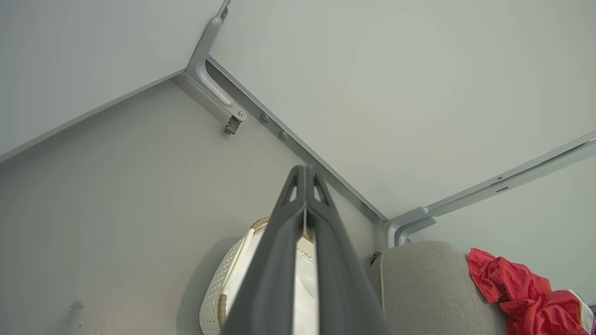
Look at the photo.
In this image, which is closer: the point at (479, 217) or the point at (196, 231)?
A) the point at (479, 217) B) the point at (196, 231)
=> B) the point at (196, 231)
In this image, which is closer: the point at (346, 136) or the point at (133, 283)?
A) the point at (133, 283) B) the point at (346, 136)
=> A) the point at (133, 283)
In this image, which is closer: the point at (540, 315) or the point at (540, 203)?
A) the point at (540, 315) B) the point at (540, 203)
=> A) the point at (540, 315)
Depth estimate for the point at (466, 18), please.
A) 50.6 centimetres B) 74.1 centimetres C) 34.6 centimetres
=> A) 50.6 centimetres
How long would a straight line from the point at (133, 283) to the point at (540, 203) be?
A) 117.8 centimetres B) 60.6 centimetres
=> A) 117.8 centimetres
